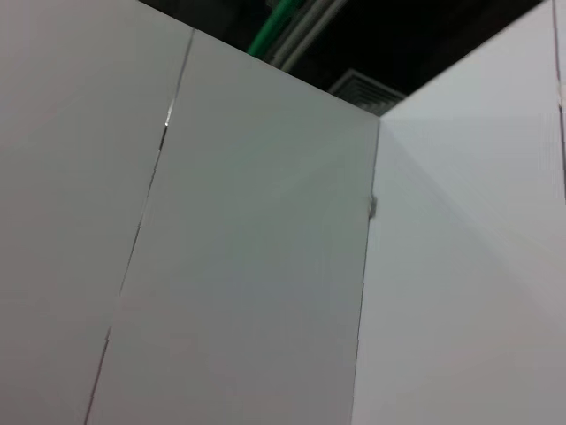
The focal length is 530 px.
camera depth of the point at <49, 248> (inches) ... 27.4
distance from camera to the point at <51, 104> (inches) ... 29.3
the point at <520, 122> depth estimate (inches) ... 29.6
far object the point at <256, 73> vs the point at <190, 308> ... point at <256, 73>
